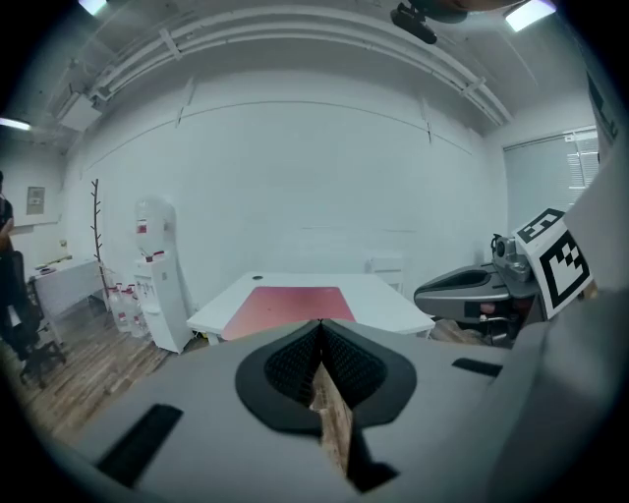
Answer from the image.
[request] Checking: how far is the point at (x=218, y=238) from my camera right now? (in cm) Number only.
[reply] 101.3
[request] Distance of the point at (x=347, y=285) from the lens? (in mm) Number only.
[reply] 800
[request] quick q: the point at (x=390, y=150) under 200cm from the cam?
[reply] Yep.
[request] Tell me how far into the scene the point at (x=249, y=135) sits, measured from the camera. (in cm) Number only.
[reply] 92.0
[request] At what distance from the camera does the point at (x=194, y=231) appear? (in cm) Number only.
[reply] 98.1
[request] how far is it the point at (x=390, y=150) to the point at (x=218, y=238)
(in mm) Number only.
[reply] 1565
